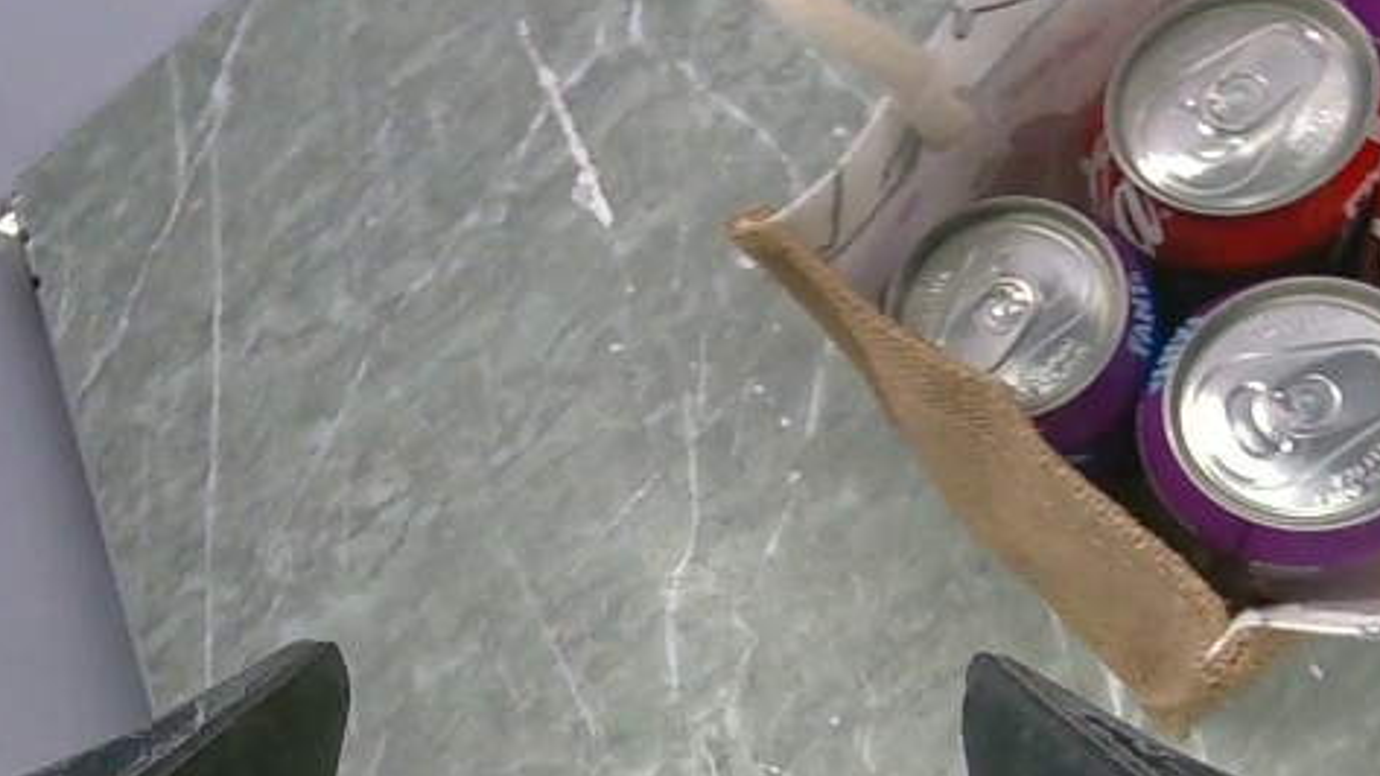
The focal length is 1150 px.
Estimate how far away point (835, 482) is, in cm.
39.2
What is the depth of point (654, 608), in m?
0.41
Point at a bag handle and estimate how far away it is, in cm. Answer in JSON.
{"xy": [844, 30], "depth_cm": 21.3}
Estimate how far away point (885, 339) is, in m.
0.23
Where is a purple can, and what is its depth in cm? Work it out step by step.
Pixel: (1025, 290)
Opposite edges: (943, 225), (1142, 387)
Size in the image = √((1142 - 943)² + (387 - 225)²) = 257 px
Physical size ≈ 6.0 cm
Depth = focal length × physical size / size in the image = 1150 × 6.0 / 257 = 26.8 cm
